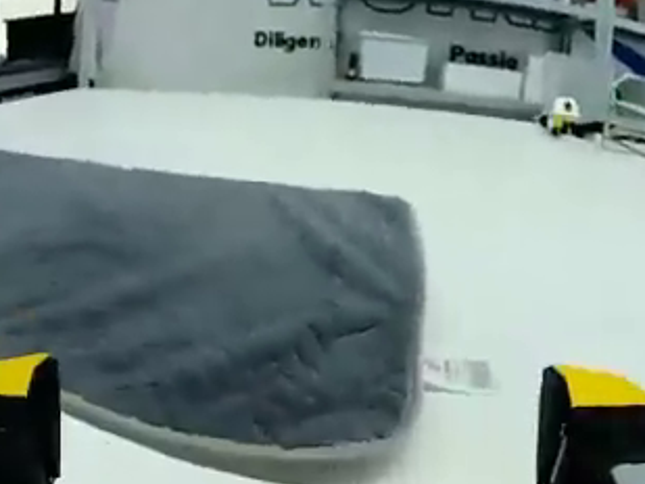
- camera-nearest of point (389, 140) and point (335, 316): point (335, 316)
- point (42, 42) range from camera (centimetres): 317.6
- point (293, 163) camera range (centimetres): 56.0
- point (357, 21) depth value (centimetres): 254.5
